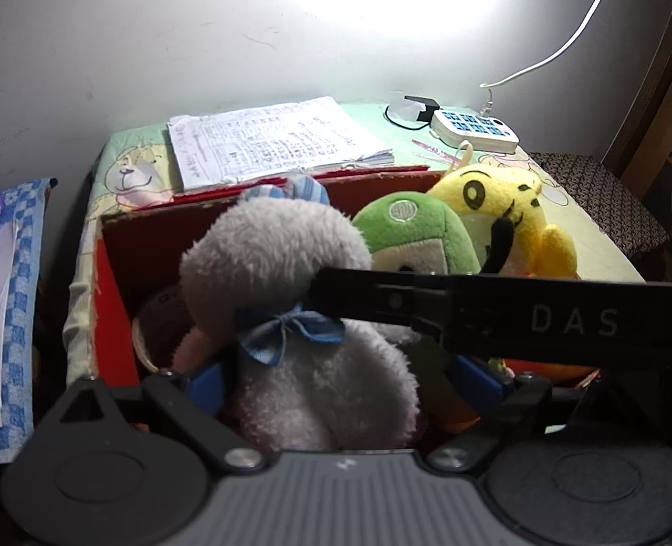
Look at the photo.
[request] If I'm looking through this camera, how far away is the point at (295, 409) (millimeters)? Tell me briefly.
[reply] Estimated at 111 mm.
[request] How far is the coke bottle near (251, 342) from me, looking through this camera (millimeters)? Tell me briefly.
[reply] This photo doesn't show any coke bottle.
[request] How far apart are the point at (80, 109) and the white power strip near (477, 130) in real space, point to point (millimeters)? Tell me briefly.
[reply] Somewhere around 674 mm.
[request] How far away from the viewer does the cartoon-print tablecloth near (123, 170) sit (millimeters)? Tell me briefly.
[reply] That's 397 mm.
